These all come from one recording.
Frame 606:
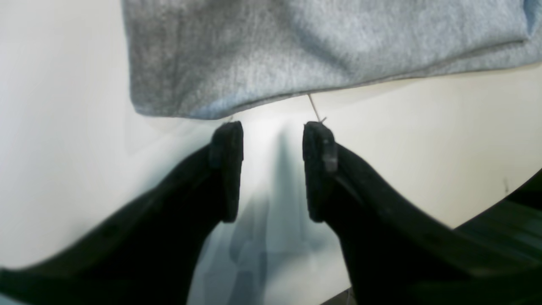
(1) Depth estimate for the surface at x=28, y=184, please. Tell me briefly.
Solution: Estimated at 13.2 centimeters.
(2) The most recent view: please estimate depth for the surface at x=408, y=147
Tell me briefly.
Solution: Close to 18.2 centimeters.
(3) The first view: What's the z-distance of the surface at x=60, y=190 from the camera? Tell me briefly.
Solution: 13.6 centimeters, roughly.
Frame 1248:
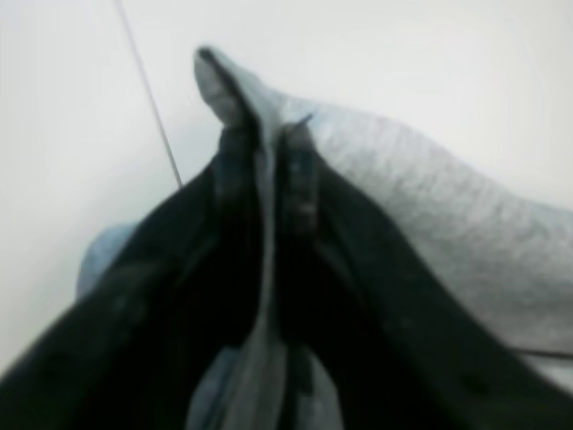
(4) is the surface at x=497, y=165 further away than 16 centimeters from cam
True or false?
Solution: True
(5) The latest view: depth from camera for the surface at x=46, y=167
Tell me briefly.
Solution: 25.1 centimeters from the camera.
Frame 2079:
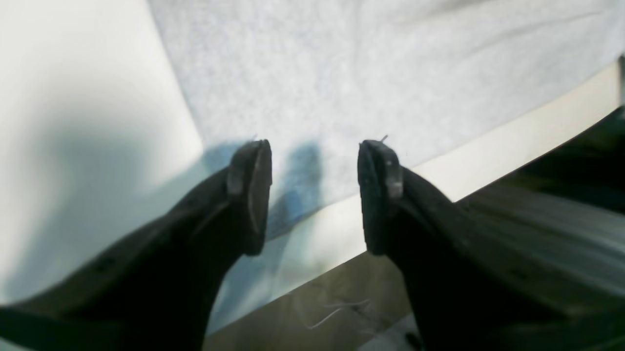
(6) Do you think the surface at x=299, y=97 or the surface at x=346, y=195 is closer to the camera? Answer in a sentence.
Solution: The surface at x=299, y=97 is nearer the lens.
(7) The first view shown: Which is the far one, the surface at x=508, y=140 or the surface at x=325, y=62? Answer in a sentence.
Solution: The surface at x=508, y=140 is farther.
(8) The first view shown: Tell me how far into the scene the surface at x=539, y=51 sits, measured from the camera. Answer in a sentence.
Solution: I'd estimate 19.6 centimeters.
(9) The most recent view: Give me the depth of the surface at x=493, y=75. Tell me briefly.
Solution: 20.6 centimeters from the camera.
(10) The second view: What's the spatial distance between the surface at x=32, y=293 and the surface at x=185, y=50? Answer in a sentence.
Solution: That's roughly 14.6 centimeters.
